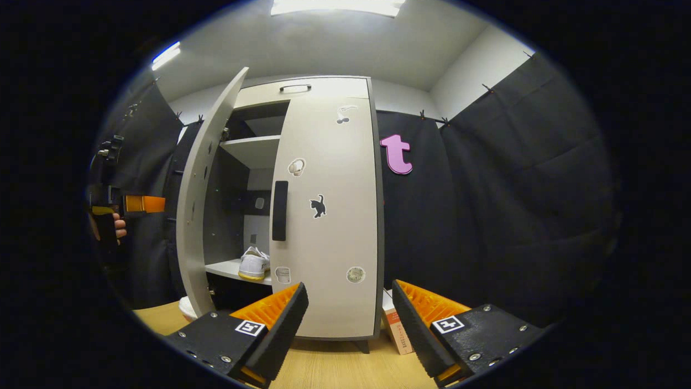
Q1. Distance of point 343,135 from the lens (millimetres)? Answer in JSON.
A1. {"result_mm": 445}

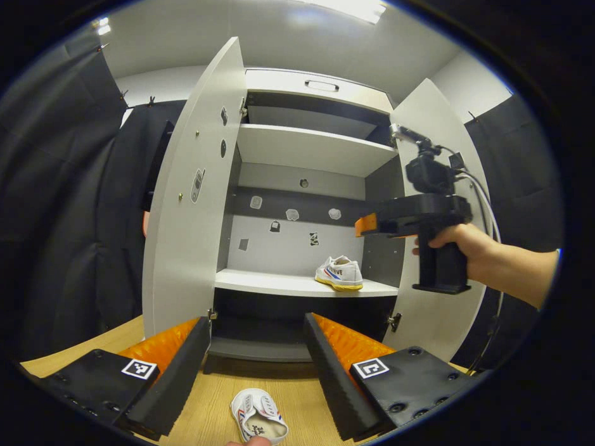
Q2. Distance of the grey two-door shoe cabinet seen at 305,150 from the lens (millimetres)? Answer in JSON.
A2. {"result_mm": 579}

